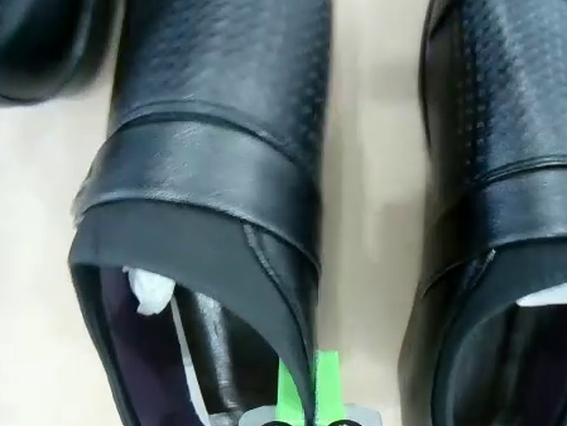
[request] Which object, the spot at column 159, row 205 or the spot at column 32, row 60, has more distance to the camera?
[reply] The spot at column 32, row 60
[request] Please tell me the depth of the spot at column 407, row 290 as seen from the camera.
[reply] Roughly 22.1cm
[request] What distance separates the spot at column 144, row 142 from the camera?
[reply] Roughly 10.8cm
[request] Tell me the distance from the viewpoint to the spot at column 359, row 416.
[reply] Roughly 11.3cm
